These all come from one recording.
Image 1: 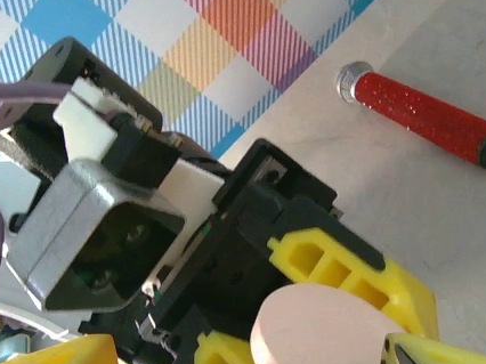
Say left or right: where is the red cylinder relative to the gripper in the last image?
right
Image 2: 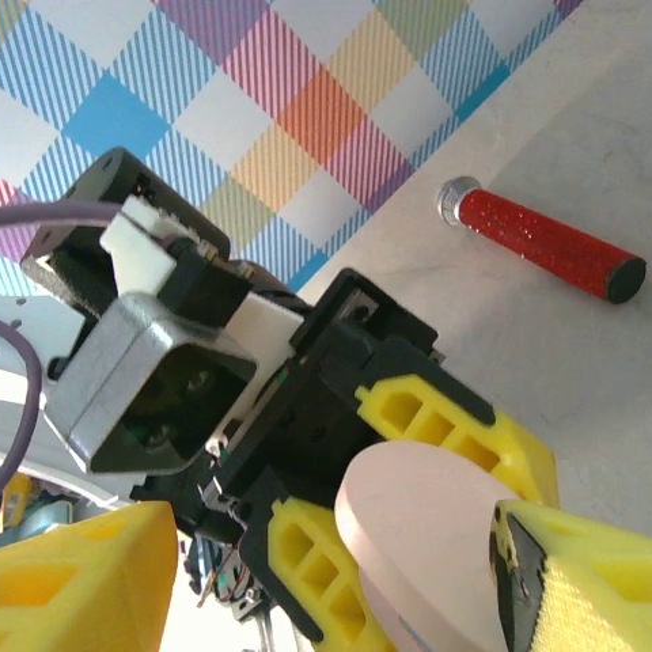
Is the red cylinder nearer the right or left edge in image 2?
right
